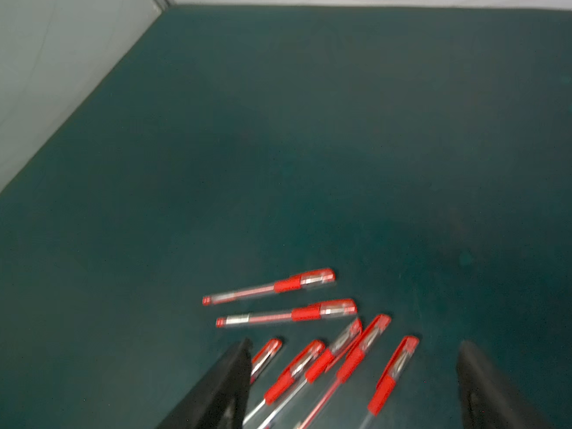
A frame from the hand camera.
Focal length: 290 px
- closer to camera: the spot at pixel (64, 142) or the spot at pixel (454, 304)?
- The spot at pixel (454, 304)
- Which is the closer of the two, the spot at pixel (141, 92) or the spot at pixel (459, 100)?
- The spot at pixel (459, 100)
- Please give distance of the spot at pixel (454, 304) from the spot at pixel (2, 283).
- 23.3in
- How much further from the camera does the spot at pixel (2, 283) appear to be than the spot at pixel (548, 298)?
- 11.1in
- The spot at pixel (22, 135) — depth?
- 25.2in
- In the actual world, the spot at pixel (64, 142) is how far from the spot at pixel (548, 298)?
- 30.1in
